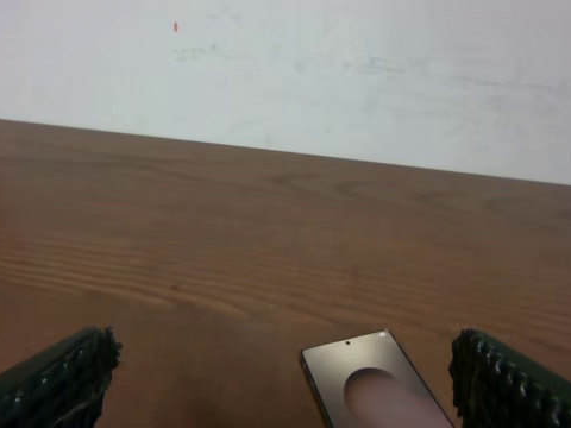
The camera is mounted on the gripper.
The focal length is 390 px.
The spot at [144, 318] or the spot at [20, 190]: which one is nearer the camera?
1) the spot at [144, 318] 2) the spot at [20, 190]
1
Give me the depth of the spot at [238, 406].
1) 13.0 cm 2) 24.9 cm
2
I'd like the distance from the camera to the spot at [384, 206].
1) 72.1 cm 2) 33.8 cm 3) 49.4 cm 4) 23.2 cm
3
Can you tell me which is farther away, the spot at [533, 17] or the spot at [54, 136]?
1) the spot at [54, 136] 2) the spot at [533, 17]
1
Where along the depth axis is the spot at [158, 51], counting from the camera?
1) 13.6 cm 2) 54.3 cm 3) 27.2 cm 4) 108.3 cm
2
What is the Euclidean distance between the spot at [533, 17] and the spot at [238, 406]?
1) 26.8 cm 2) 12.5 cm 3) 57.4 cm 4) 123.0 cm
3
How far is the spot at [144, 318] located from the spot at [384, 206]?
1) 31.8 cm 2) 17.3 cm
1
